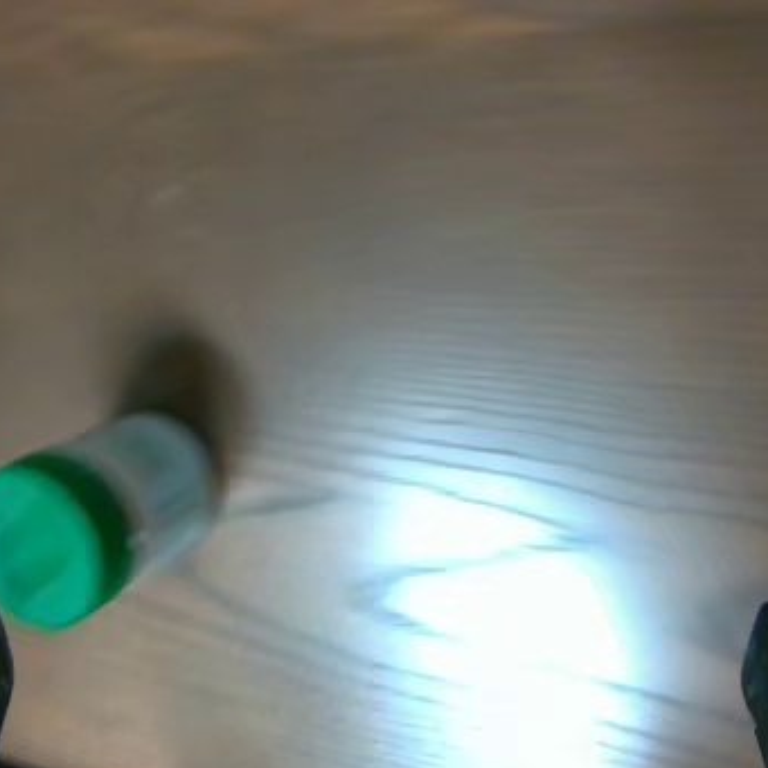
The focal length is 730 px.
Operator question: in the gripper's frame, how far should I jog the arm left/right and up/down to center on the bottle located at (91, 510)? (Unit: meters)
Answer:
Left by 0.101 m, down by 0.074 m
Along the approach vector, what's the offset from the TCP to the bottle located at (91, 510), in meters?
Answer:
About 0.152 m
